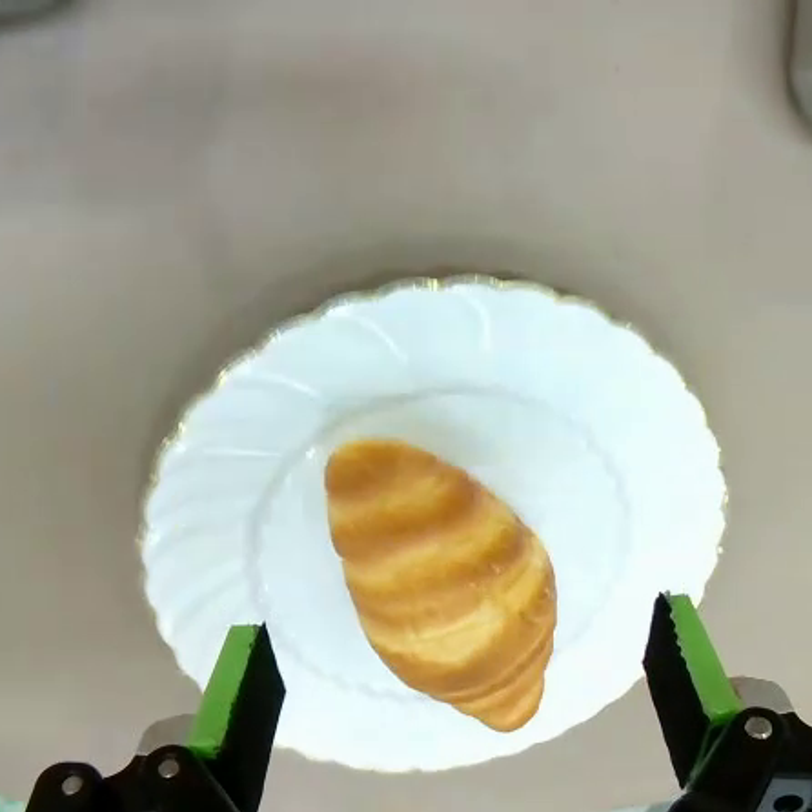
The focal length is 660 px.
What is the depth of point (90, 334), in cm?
20.0
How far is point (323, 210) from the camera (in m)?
0.193
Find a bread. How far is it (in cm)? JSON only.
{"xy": [450, 578], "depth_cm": 20.6}
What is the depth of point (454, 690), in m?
0.221
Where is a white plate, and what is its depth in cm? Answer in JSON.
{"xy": [507, 377], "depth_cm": 21.2}
